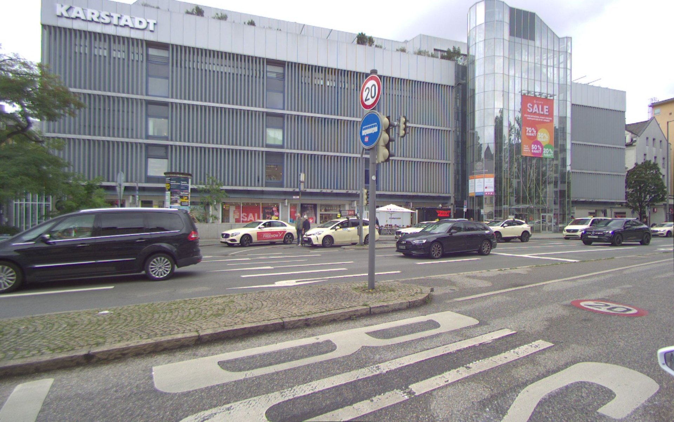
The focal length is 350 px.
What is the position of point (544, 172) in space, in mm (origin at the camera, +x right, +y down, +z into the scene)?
(24506, -4742, 41203)

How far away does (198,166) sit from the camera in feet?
114

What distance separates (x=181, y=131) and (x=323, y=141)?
14491 mm

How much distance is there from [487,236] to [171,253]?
480 inches

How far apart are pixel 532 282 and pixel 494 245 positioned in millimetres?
8076

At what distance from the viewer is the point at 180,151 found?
3360cm

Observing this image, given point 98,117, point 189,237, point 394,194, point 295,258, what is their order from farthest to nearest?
1. point 394,194
2. point 98,117
3. point 295,258
4. point 189,237

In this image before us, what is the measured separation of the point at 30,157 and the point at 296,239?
13.0 m

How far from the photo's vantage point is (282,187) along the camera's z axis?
36.6 m

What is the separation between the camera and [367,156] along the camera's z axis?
6338 mm

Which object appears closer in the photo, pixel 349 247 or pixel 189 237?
pixel 189 237

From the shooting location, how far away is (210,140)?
35.2 meters

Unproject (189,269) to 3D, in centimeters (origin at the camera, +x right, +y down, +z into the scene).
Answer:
(-380, 137, 875)

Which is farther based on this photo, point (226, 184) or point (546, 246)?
point (226, 184)

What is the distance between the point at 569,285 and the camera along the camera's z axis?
23.3 feet

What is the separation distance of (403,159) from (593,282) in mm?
35614

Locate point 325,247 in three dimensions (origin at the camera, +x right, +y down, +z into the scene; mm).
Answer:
(-678, 1596, 16888)

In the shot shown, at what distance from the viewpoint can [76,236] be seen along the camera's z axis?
7472 millimetres

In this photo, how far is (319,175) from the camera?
1527 inches

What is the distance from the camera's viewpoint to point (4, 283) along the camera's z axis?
7679 mm

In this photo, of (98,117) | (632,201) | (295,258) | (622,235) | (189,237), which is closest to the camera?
(189,237)

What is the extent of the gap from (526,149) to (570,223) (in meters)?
13.3

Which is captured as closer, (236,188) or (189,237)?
(189,237)
